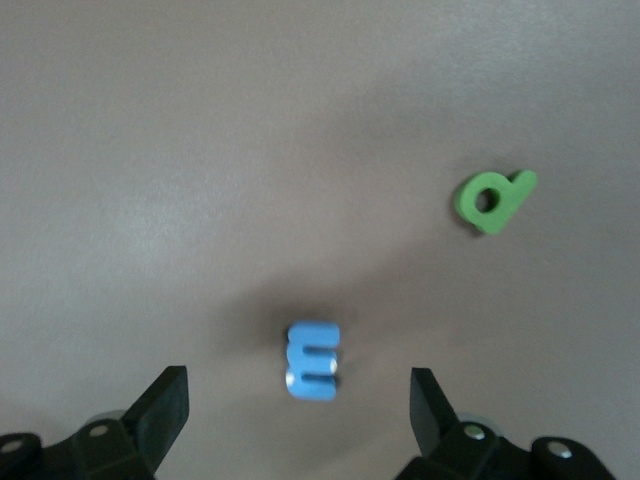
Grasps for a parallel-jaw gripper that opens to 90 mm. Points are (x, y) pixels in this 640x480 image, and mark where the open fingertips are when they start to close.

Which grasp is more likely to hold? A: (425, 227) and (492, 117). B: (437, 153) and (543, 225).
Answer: B

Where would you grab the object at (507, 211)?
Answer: [[447, 162], [530, 222]]

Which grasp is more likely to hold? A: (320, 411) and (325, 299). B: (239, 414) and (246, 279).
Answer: A

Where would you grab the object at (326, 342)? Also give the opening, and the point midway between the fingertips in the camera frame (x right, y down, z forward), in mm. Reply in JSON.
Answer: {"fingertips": [[264, 354], [359, 358]], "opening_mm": 46, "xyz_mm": [-6, 55, 188]}

